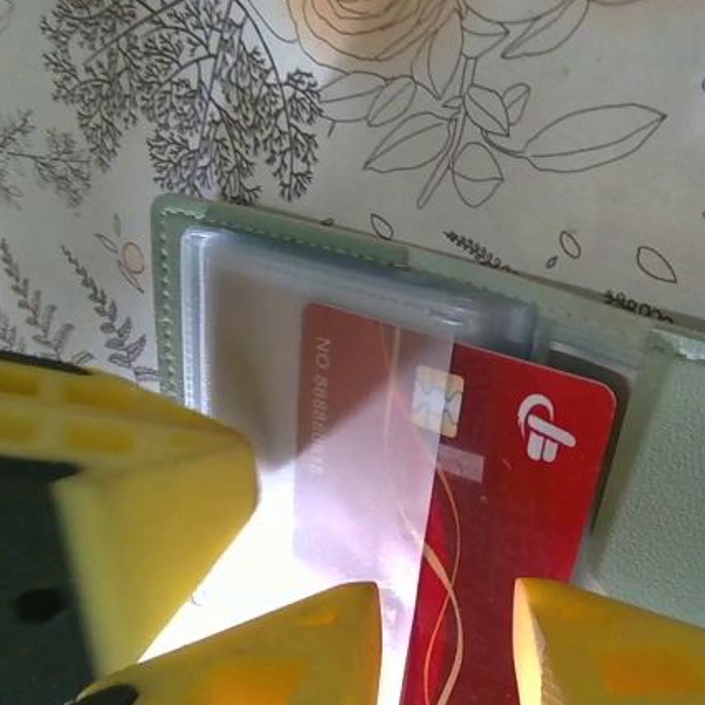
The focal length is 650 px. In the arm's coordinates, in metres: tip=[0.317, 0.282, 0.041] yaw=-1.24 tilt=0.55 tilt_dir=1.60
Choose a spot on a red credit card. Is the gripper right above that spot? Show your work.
Red credit card: at (518, 517)
Where the gripper would land: (504, 547)
Gap right in the picture ≈ 0.002 m
Gap up in the picture ≈ 0.006 m
Picture right, in the arm's axes = (cos(yaw), sin(yaw)) = (cos(-1.24), sin(-1.24)) = (0.325, -0.946)
Picture up, in the arm's axes = (-sin(yaw), cos(yaw)) = (0.946, 0.325)
Move = gap right · picture right + gap up · picture up = 0.002 · (0.325, -0.946) + 0.006 · (0.946, 0.325) = (0.006, 0.000) m
Goal = tip + move = (0.317, 0.282) + (0.006, 0.000) = (0.323, 0.282) m
Distance to move = √(0.006² + 0.000²) = 0.006 m
Lined up (within 0.02 m)? 0.006 < 0.02, so yes
